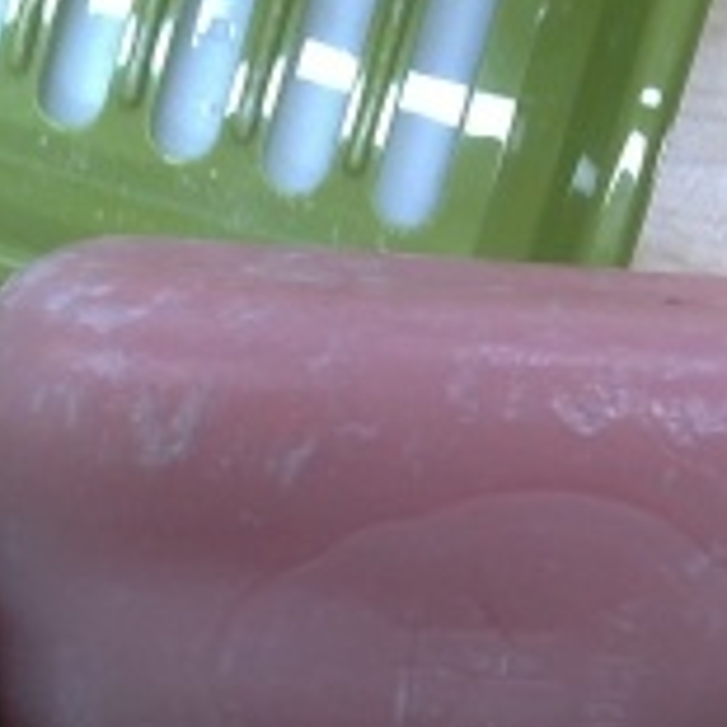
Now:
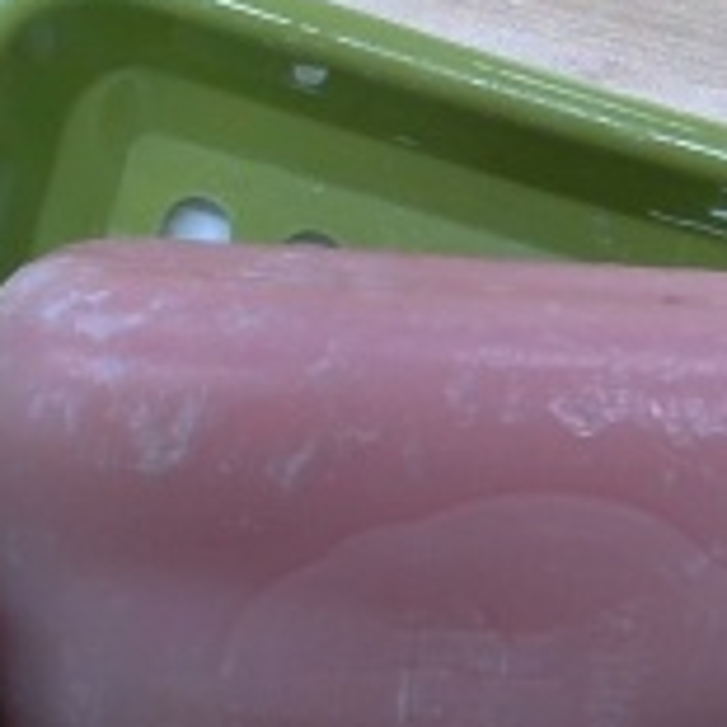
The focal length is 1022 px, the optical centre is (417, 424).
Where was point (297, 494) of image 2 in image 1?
moved
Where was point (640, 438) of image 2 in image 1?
moved
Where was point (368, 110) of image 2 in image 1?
out of view
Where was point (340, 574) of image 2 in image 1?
moved
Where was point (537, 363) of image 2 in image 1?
moved
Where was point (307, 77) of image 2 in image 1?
out of view
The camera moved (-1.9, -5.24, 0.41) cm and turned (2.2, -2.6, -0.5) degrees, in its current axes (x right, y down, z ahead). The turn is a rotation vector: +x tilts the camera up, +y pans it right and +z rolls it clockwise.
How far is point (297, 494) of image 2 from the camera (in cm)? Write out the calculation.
Match in image 1: it moved, so can't triangulate
Depth ≈ 6.6 cm
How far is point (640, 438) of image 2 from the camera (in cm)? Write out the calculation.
Match in image 1: it moved, so can't triangulate
Depth ≈ 6.5 cm
